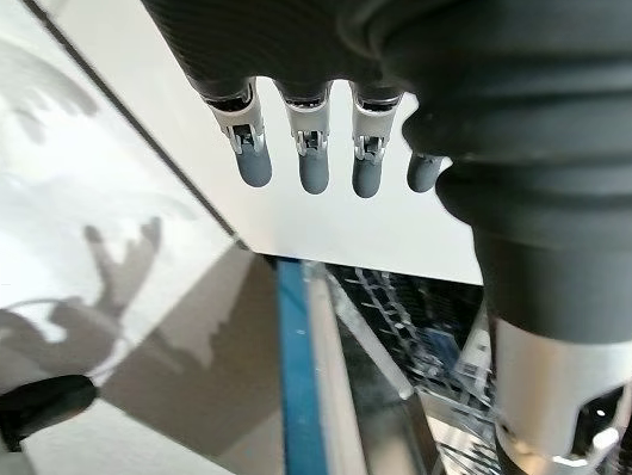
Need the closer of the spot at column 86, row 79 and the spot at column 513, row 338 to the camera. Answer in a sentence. When the spot at column 86, row 79 and the spot at column 513, row 338 are compared by distance to the camera, the closer is the spot at column 513, row 338.
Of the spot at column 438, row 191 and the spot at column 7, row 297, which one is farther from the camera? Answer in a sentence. Seen from the camera, of the spot at column 7, row 297 and the spot at column 438, row 191 the further one is the spot at column 7, row 297.
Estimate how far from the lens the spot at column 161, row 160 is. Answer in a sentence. The camera sees the spot at column 161, row 160 at a depth of 0.740m.
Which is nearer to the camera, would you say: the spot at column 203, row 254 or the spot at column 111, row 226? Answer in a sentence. Of the spot at column 203, row 254 and the spot at column 111, row 226, the lower depth value goes to the spot at column 111, row 226.
